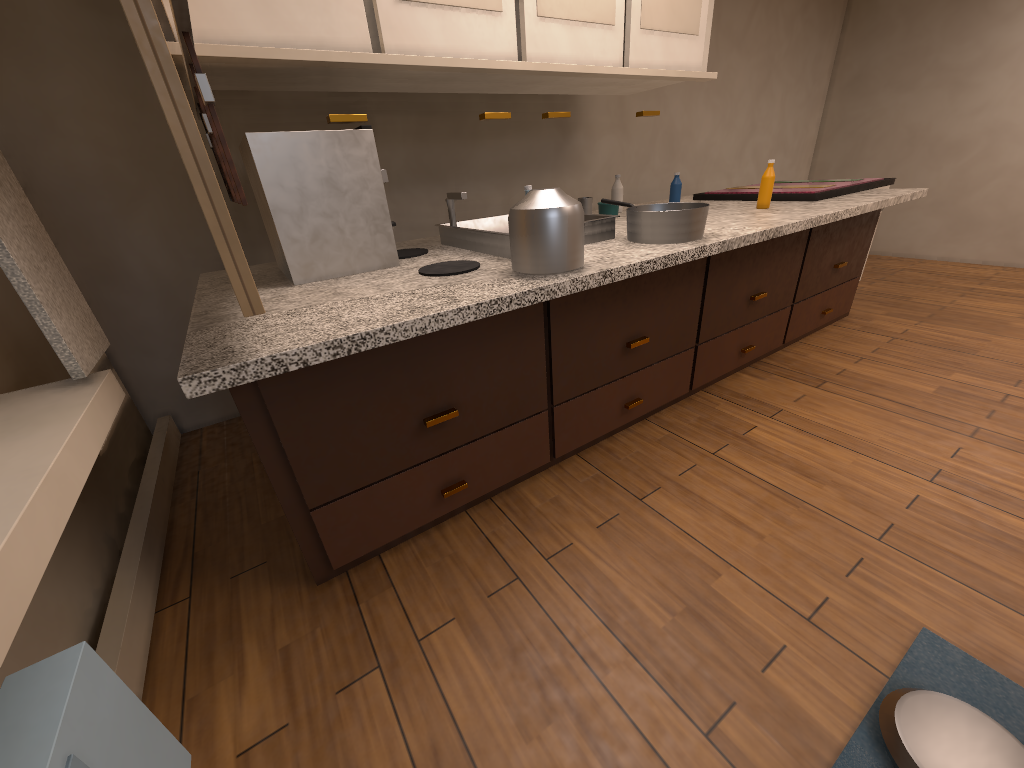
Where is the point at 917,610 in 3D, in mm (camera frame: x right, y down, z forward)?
(1178, 658, 1196)

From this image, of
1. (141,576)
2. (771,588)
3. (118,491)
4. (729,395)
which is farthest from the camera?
(729,395)

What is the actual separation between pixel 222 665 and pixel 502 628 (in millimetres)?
830

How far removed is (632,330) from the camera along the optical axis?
1.847m

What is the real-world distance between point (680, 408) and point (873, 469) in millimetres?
823

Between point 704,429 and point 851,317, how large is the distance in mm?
2169

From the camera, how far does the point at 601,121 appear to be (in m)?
3.252

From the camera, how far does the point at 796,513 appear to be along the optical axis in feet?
5.071

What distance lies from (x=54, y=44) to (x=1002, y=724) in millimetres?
3797

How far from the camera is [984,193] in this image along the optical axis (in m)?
4.026

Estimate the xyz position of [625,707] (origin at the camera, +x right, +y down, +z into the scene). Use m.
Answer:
(0.287, 0.818, 1.041)

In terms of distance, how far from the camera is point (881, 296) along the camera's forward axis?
357.8 centimetres

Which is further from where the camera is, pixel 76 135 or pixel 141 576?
pixel 76 135

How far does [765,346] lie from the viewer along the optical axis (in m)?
2.615

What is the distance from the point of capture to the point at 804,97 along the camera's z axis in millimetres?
4569

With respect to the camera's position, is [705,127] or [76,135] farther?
[705,127]

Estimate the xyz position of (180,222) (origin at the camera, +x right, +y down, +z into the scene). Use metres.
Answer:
(-1.692, -0.825, 2.101)

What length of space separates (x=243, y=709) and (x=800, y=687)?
1461 millimetres

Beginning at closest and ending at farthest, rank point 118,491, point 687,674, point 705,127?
point 687,674, point 118,491, point 705,127

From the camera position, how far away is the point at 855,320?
10.331 feet

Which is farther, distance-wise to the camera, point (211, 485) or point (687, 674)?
point (211, 485)

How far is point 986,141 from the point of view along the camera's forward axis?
3.917 meters

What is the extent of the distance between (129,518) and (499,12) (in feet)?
8.429
